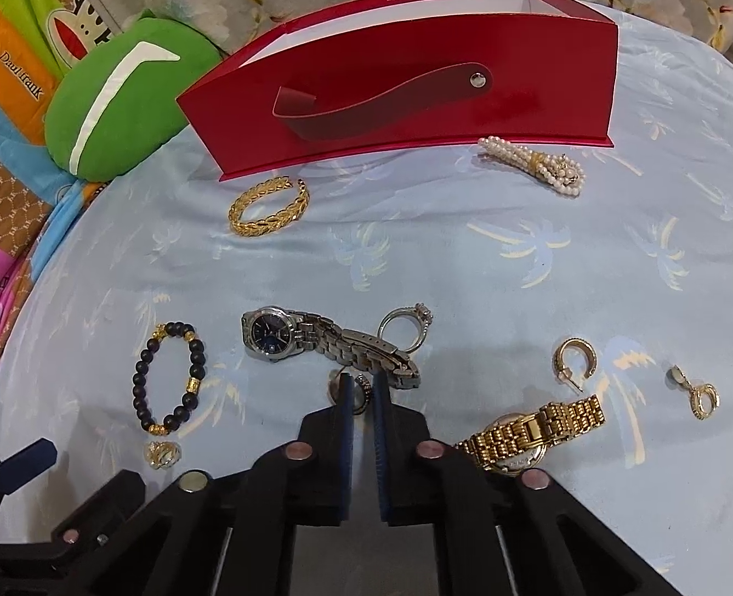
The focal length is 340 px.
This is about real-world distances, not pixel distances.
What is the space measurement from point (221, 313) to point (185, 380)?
43 mm

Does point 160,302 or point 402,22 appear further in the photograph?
point 160,302

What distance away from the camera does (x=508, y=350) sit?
123 millimetres

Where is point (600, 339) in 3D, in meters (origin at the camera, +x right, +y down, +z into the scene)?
(0.094, 0.016, 0.113)

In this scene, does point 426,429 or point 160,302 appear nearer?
point 426,429

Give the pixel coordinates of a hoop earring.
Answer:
[590, 355]

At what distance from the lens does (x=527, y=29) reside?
13.2 centimetres

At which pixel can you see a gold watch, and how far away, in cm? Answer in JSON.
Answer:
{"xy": [532, 432], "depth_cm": 9.8}

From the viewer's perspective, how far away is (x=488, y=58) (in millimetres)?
156

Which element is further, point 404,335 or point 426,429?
point 404,335

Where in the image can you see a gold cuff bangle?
[266, 220]

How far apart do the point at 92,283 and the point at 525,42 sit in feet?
1.346

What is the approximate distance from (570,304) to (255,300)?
15.4cm

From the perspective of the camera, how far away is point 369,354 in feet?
0.431

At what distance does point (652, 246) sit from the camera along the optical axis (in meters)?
0.126

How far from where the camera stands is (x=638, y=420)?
0.296ft

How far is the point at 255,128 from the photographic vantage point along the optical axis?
231 mm

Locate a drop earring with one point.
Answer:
(699, 396)

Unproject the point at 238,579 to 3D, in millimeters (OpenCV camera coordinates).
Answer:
(-22, 48, 40)

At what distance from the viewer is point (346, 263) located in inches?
6.73

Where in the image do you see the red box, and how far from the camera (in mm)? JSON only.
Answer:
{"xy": [417, 69], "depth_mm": 174}

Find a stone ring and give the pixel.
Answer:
(384, 327)

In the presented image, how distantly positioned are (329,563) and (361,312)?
10.7 centimetres
